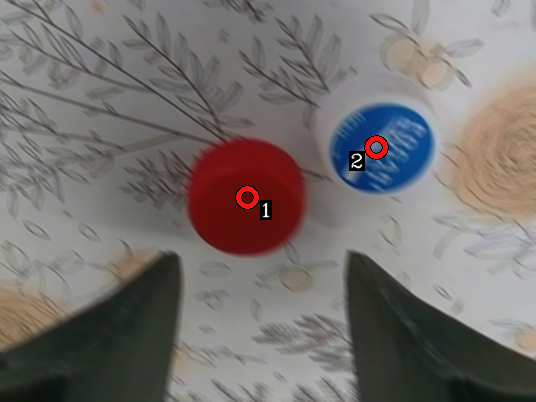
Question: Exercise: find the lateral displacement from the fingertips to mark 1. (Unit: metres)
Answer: left by 0.004m

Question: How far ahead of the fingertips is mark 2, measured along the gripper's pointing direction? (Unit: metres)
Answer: 0.012m

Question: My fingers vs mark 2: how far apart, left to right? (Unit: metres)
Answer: right by 0.027m

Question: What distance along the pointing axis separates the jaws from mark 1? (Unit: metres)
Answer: 0.009m

